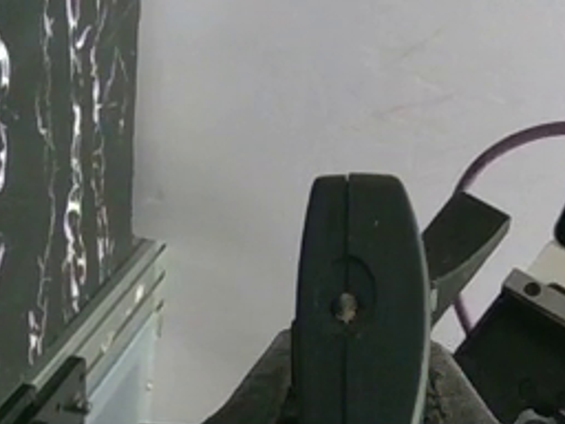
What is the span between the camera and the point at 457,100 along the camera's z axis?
29.09 inches

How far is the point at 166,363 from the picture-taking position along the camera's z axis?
876 mm

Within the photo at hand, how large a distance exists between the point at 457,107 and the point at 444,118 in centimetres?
1.4

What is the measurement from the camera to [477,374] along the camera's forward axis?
1.053 ft

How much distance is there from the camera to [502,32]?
0.714m

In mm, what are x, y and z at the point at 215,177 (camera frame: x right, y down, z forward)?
(-53, -28, 801)

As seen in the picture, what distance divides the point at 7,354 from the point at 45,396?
0.222 ft

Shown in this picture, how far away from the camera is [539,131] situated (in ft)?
2.393

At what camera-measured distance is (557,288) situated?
0.337 m

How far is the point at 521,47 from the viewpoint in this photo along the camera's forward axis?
2.348 ft

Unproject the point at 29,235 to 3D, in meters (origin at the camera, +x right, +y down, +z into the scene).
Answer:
(-0.143, 0.014, 0.566)

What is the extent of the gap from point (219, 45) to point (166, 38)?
0.137ft

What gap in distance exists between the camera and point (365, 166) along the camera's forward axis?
77.3 centimetres

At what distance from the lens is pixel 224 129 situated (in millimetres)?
784

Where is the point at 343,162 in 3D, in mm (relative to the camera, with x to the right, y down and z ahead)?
(51, -40, 775)
